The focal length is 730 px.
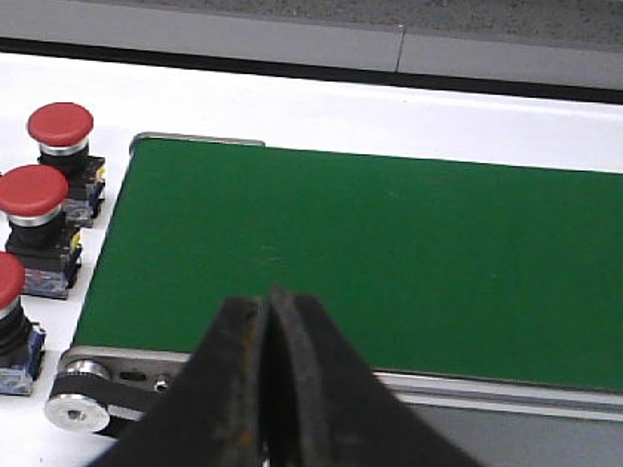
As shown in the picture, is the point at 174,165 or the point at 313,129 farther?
the point at 313,129

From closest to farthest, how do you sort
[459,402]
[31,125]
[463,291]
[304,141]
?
[459,402]
[463,291]
[31,125]
[304,141]

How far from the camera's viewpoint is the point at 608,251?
392 mm

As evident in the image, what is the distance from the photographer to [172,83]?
58.0 centimetres

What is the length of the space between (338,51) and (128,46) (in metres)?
0.176

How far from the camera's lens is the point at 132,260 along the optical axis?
357 millimetres

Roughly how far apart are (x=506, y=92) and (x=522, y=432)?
1.123 feet

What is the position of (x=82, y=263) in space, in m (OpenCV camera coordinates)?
(-0.141, 0.018, 0.443)

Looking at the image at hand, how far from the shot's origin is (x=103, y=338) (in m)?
0.323

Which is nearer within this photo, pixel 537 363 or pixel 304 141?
pixel 537 363

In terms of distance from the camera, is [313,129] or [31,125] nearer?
[31,125]

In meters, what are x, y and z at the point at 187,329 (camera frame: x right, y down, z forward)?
(-0.056, 0.044, 0.332)

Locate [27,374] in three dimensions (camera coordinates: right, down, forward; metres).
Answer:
(-0.144, 0.071, 0.367)

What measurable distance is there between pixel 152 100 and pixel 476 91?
0.270 m

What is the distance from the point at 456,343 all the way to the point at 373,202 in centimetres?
9.6

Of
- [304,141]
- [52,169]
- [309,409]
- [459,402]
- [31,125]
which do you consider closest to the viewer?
[309,409]

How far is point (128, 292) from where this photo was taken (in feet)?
1.124

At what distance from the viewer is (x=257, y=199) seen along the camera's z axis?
0.397m

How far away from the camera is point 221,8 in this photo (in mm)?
559

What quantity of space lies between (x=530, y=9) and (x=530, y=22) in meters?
0.012

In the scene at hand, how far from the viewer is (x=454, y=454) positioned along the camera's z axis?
7.3 centimetres

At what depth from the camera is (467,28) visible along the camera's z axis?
1.844 ft

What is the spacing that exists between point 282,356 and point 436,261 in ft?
0.924
